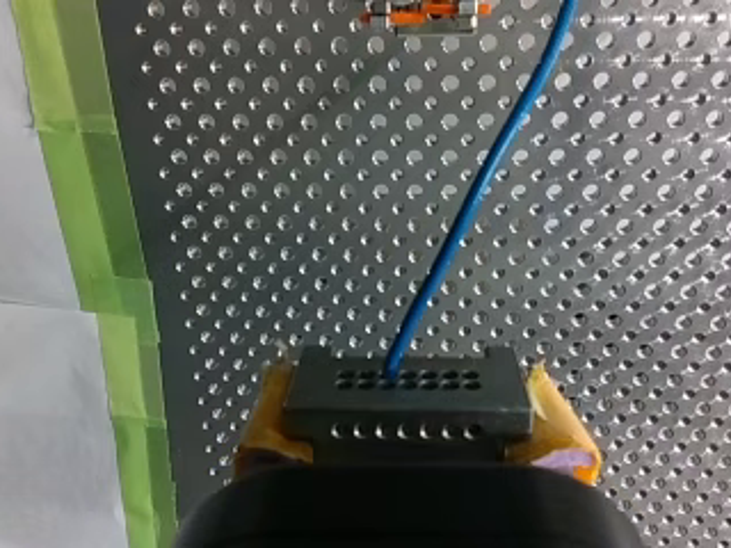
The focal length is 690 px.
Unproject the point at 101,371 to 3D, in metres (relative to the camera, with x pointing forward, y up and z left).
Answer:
(0.485, -0.067, 0.182)

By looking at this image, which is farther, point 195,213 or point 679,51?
point 195,213

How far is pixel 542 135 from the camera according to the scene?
38.3cm

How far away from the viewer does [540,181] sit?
38.8cm

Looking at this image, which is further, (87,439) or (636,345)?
(87,439)

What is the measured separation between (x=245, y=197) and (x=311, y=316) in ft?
0.281

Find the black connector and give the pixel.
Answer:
[407,389]

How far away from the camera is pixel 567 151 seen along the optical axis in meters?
0.379

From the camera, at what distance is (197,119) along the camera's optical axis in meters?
0.405

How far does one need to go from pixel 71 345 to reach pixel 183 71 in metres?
0.208

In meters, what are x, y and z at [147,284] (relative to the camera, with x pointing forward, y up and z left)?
(0.452, -0.007, 0.140)

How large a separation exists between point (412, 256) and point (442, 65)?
0.113 m

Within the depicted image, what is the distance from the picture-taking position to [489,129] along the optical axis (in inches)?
14.99

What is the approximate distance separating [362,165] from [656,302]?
7.61 inches

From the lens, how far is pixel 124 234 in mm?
440

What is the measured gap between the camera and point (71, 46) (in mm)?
400

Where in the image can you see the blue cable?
(460, 229)

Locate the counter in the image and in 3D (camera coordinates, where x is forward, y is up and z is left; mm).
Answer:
[713, 284], at (395, -6, -204)

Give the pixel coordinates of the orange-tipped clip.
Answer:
(426,17)

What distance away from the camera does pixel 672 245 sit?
1.280 feet

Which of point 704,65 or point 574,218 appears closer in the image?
point 704,65
